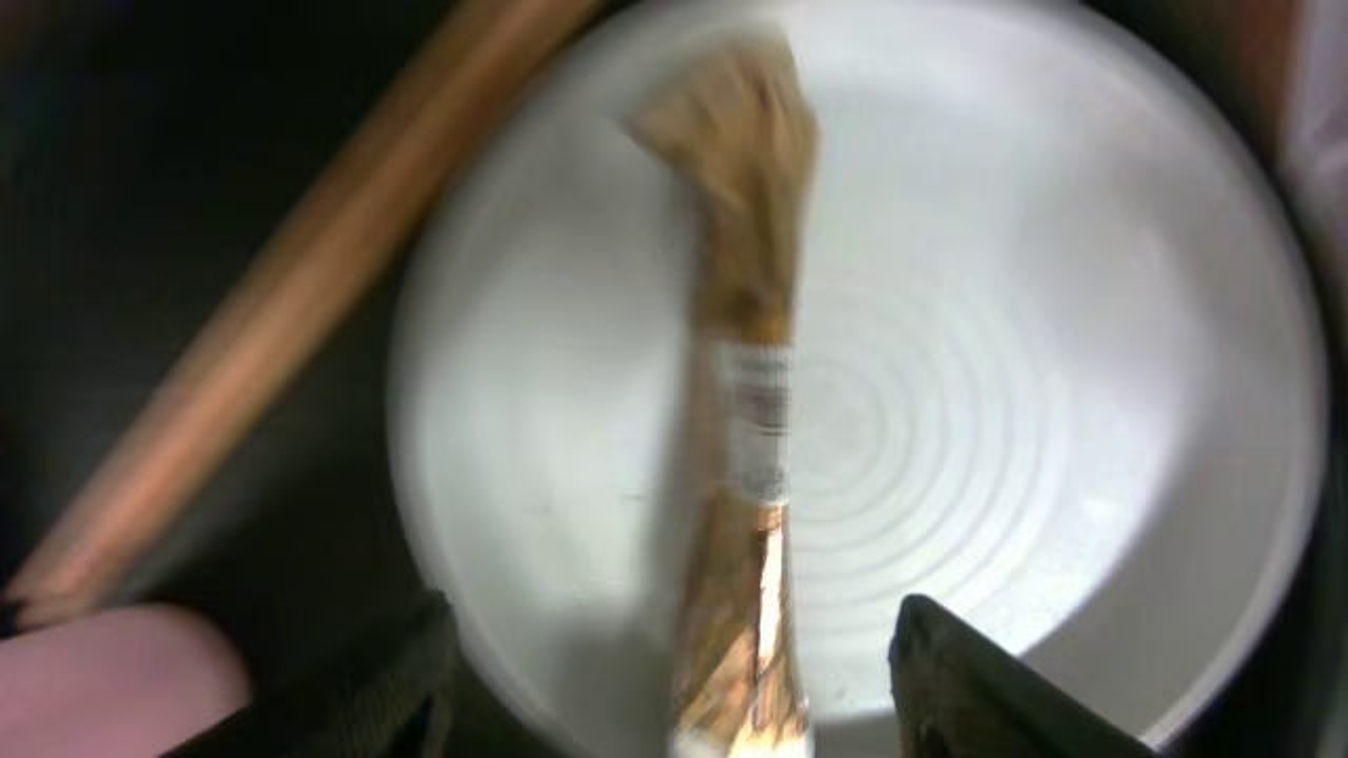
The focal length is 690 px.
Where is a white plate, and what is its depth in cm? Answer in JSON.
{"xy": [1060, 401], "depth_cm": 14.9}
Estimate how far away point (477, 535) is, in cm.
16.5
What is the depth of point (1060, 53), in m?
0.130
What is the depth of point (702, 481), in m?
0.165
